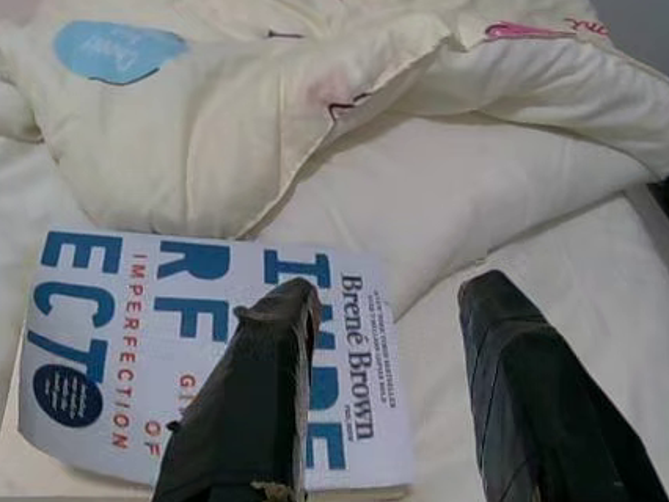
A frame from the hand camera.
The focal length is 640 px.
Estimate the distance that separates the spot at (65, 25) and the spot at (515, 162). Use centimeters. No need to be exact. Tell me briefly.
A straight line from the spot at (65, 25) to the spot at (515, 162) would be 33cm long.
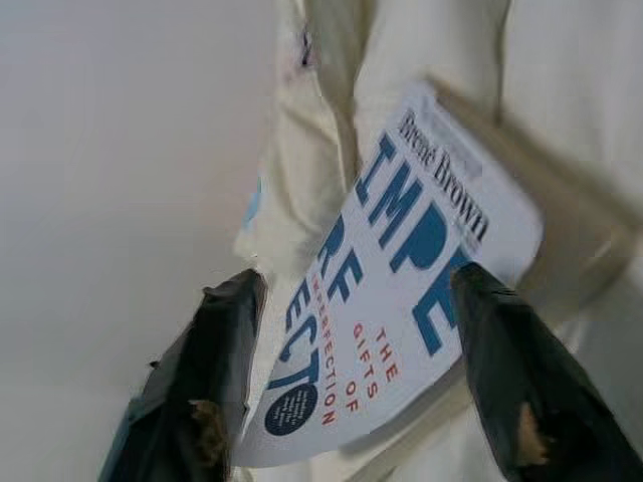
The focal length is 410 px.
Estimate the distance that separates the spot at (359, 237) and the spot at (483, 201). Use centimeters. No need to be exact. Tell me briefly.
A straight line from the spot at (359, 237) to the spot at (483, 201) would be 10cm long.
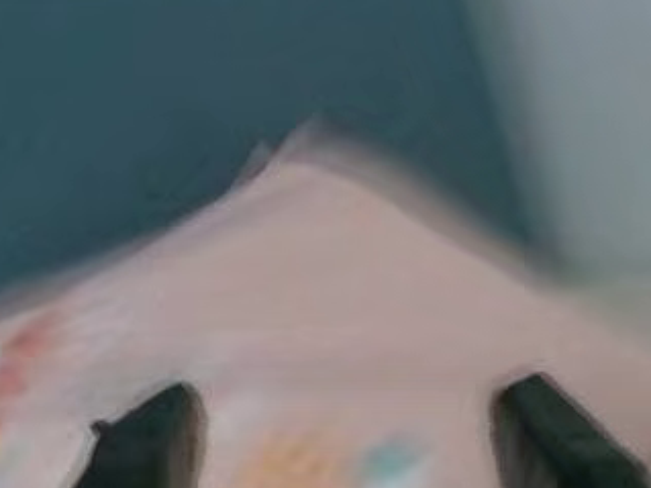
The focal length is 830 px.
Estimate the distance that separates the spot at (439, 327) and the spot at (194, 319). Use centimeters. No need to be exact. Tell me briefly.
A straight line from the spot at (439, 327) to the spot at (194, 319) would be 13cm long.
